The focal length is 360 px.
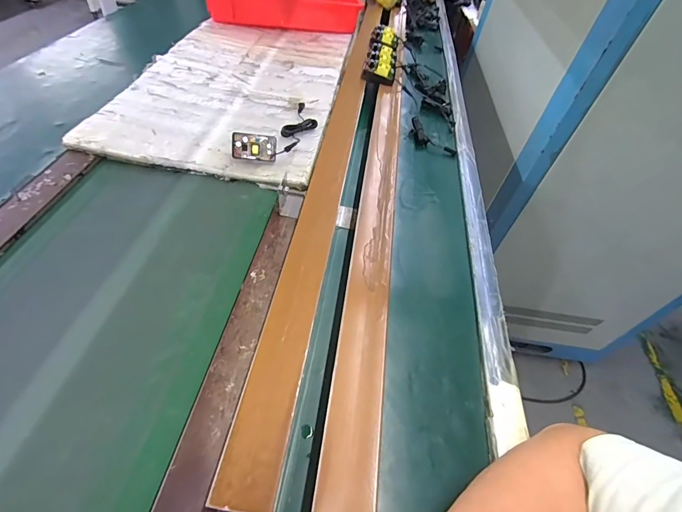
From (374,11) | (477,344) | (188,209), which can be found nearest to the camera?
(477,344)

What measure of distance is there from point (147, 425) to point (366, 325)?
23.3 centimetres

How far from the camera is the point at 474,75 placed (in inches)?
49.23

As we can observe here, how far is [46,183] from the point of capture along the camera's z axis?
0.534m

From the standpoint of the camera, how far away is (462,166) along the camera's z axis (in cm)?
69.0

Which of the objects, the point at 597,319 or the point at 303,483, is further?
the point at 597,319

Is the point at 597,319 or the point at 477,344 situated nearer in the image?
the point at 477,344

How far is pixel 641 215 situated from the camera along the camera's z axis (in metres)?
0.878

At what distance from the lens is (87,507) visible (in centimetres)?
30.1

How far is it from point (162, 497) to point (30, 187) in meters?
0.484

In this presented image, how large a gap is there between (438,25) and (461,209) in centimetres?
101.1

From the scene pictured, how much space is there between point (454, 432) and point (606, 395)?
130.4 cm

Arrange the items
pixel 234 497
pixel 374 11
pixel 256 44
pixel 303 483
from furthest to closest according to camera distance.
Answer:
pixel 374 11
pixel 256 44
pixel 303 483
pixel 234 497

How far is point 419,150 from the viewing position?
0.733 metres

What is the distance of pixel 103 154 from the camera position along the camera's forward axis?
1.927 feet

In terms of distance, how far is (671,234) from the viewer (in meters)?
0.868

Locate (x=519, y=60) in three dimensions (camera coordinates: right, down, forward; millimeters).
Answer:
(448, -491, 902)

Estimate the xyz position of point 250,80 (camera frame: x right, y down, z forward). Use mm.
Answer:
(-207, -400, 819)

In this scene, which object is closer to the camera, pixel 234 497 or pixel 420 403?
pixel 234 497

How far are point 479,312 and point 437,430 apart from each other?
0.162 metres

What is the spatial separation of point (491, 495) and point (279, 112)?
0.704 m

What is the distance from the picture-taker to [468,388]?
40.2cm

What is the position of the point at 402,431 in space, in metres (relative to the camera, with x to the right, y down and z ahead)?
(0.063, 0.179, 0.366)
